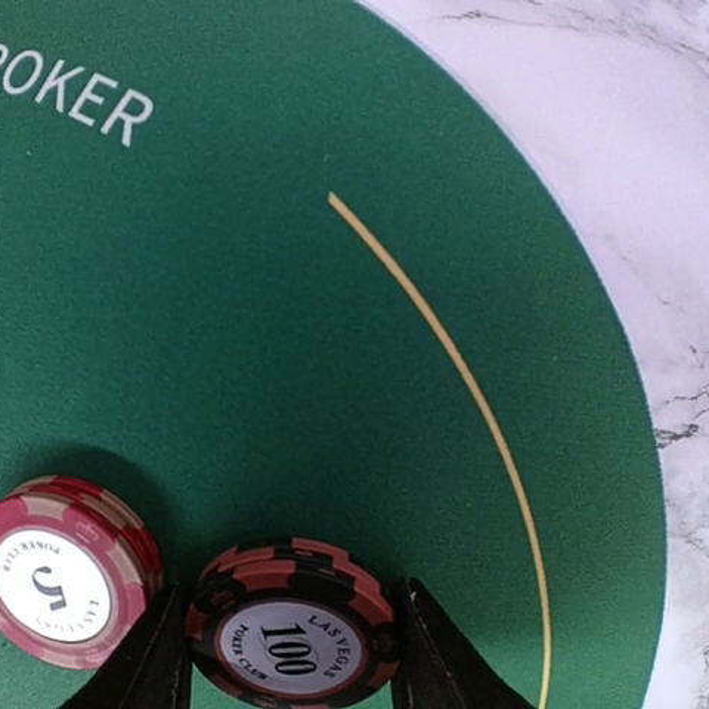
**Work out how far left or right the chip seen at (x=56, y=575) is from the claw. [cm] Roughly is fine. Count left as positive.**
4

